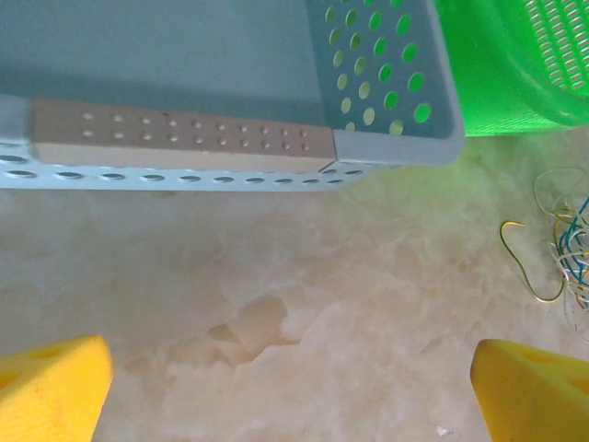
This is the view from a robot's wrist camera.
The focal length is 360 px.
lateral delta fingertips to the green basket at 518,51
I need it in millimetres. Roughly 97 millimeters to the right.
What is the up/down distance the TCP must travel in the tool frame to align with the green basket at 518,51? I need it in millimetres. Go 71 millimeters up.
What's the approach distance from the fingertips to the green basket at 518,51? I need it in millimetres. Roughly 101 millimeters ahead of the tips.
